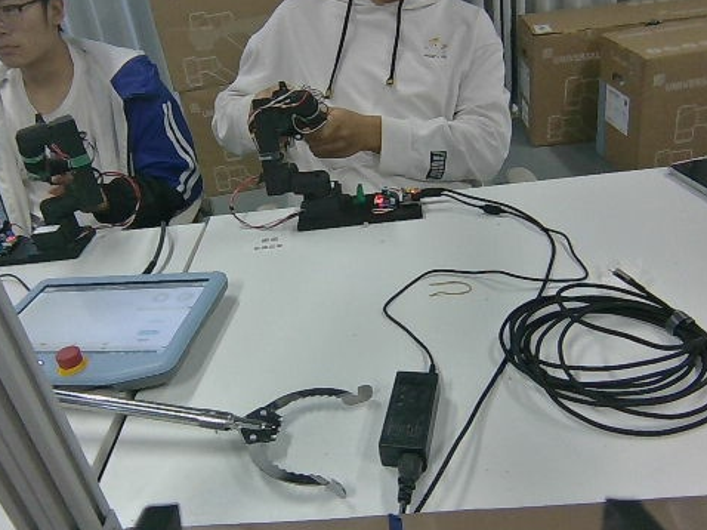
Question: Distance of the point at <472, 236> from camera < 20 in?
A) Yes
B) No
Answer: B)

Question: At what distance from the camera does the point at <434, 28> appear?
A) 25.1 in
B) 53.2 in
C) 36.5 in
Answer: B)

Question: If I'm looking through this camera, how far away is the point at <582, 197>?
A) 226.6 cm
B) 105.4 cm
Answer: B)

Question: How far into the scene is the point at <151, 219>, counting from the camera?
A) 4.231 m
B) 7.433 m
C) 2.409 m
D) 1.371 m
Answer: D)

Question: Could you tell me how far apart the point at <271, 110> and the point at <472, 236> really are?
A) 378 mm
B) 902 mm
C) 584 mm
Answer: A)

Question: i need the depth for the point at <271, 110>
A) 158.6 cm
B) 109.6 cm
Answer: B)

